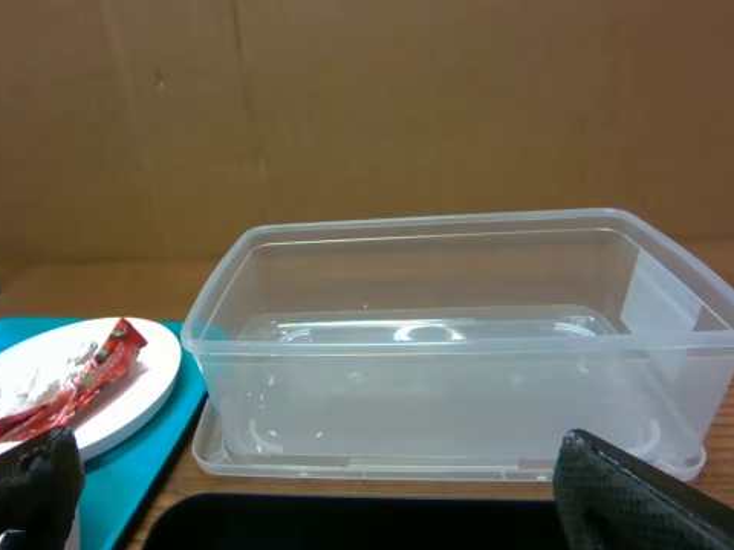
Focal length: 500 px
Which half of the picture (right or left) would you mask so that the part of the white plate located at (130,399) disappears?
Left
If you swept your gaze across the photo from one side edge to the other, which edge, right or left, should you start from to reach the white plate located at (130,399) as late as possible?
Right
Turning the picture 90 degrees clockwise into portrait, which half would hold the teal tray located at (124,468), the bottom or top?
Top
